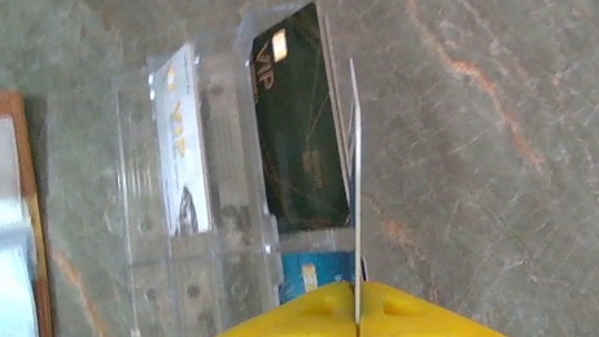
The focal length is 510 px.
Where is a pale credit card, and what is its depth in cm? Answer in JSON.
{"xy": [173, 83], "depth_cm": 24.6}
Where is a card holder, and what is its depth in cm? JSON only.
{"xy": [0, 237], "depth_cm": 25.9}
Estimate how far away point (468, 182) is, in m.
0.317
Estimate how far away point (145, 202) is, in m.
0.281
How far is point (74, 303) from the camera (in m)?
0.266
